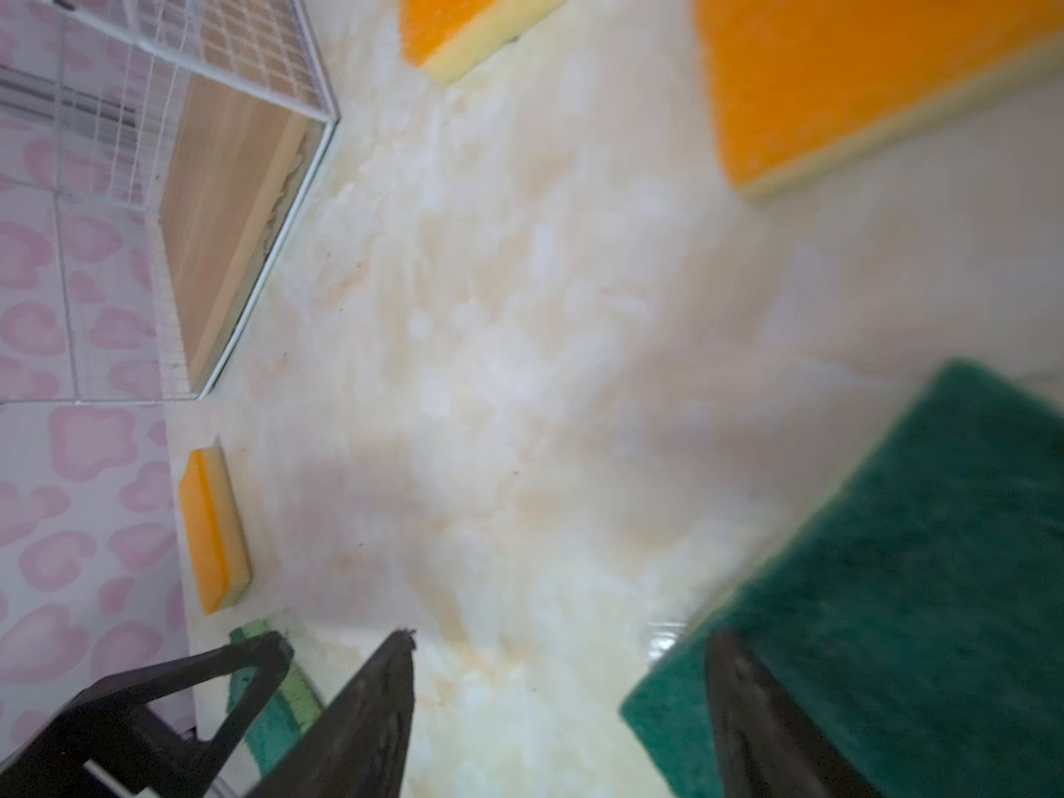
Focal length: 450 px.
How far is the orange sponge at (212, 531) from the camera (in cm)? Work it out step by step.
Physical size ≈ 12.4 cm
Endpoints: (195, 450), (229, 605)
Apparent size = √((229 - 195)² + (605 - 450)²) = 159 px
Distance from the camera = focal length × physical size / apparent size = 450 × 12.4 / 159 = 35.1 cm
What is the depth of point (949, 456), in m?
0.079
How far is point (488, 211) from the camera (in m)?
0.172
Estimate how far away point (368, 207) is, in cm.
22.5
